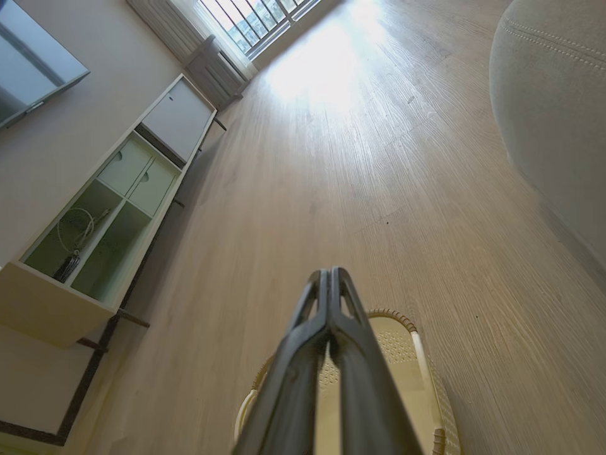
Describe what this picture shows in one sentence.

A gripper points down over a pale woven basket on a wood-look floor, with a low cabinet and a wall-mounted screen on the left, a rounded upholstered piece on the right and a bright window at the top.

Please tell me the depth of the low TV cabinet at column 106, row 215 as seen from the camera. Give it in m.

1.49

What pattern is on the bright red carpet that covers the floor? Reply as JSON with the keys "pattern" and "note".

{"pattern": null, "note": "There is no bright red carpet covering the floor; the visible floor is bare and has a brownish wood look."}

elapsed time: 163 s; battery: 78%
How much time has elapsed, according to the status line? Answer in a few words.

163 s

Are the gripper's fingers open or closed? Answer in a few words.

They look closed.

